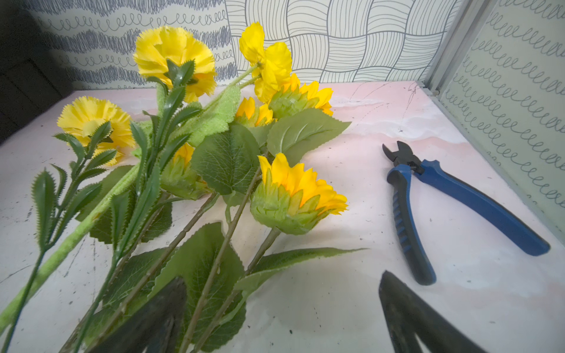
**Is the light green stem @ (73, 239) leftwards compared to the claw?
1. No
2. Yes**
2

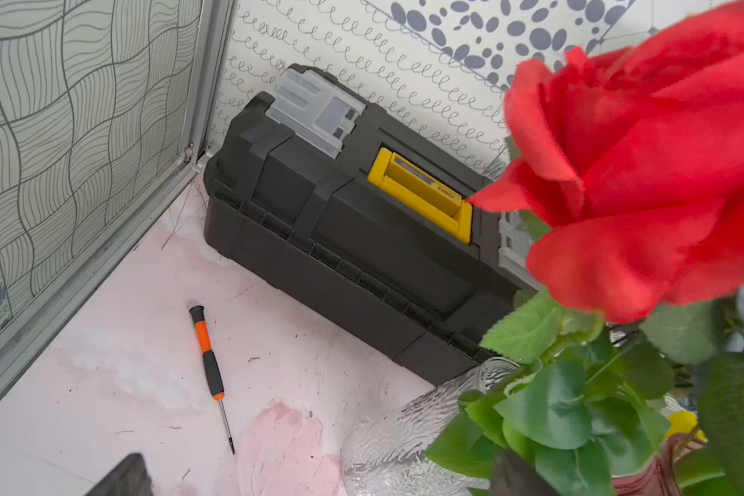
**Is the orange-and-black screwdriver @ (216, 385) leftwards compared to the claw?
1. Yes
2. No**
1

